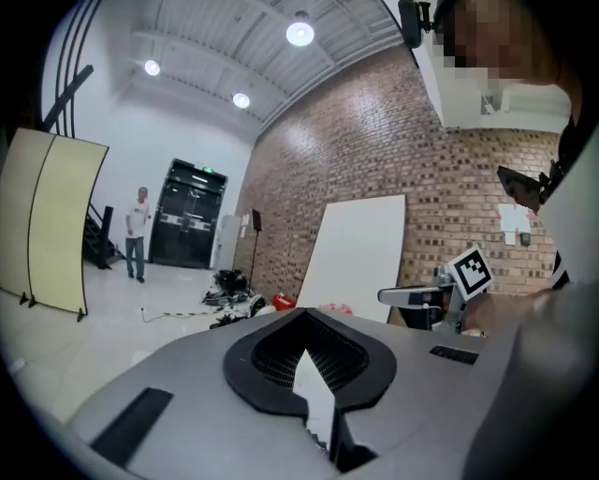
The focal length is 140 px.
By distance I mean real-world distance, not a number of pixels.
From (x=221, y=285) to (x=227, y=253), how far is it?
1.239m

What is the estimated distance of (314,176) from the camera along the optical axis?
80.25 inches

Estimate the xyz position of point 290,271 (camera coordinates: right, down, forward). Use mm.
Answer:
(-177, 482, 2051)

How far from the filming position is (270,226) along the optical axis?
2680mm

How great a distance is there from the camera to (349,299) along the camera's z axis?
1.084m

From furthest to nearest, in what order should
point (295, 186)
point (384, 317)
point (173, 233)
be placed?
point (173, 233) → point (295, 186) → point (384, 317)

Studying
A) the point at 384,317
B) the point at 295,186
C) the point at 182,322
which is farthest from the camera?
the point at 295,186

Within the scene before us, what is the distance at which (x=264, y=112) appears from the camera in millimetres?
4246

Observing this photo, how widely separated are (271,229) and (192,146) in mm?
4212

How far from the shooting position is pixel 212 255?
14.109ft

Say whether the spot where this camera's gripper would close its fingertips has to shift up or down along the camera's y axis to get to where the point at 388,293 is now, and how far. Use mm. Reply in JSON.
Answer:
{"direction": "down", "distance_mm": 48}

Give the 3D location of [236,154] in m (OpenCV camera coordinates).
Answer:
(-2.464, -3.150, 4.519)

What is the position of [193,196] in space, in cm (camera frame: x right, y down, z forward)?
(-350.2, -136.1, 377.1)

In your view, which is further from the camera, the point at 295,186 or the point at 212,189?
the point at 212,189

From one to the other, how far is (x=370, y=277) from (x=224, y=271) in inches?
122.86

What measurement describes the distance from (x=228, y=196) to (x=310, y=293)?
182.57 inches

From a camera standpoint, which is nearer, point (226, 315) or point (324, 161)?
point (226, 315)

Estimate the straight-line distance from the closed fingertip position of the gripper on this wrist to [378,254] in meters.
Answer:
1.134

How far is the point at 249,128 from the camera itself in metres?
4.561

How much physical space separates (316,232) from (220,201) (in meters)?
4.135

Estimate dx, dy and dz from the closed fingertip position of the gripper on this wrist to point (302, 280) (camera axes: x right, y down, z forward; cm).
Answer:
(-0.6, 50.8, 173.4)

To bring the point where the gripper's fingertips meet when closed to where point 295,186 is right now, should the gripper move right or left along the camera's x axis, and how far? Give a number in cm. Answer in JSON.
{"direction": "left", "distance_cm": 13.5}

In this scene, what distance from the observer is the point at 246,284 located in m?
3.027

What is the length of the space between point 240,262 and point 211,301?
159.1 centimetres

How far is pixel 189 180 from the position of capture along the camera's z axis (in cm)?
361.6

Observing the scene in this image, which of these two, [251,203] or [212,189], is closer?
[251,203]

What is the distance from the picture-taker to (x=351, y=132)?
5.451 feet
